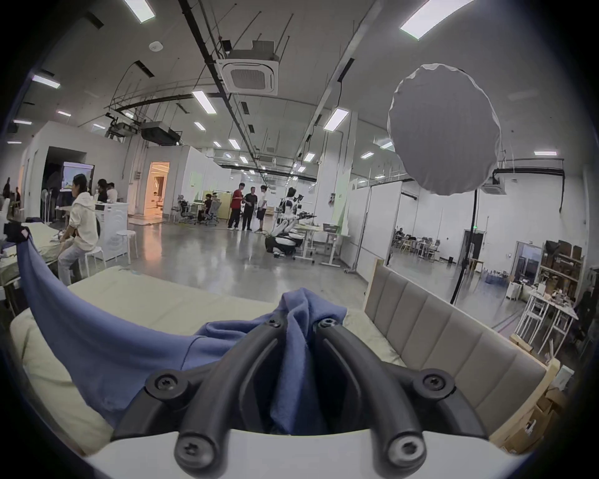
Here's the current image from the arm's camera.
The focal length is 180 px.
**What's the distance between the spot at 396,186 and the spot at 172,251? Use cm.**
Approx. 414.2 centimeters.

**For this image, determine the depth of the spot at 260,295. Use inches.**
Approx. 81.8 inches.

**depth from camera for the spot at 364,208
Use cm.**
Approx. 339.2 centimeters.

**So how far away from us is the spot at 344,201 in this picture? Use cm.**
Approx. 373.1 centimeters.

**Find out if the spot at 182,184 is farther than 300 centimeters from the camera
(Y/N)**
Y.

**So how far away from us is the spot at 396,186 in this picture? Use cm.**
Approx. 235.9 centimeters.

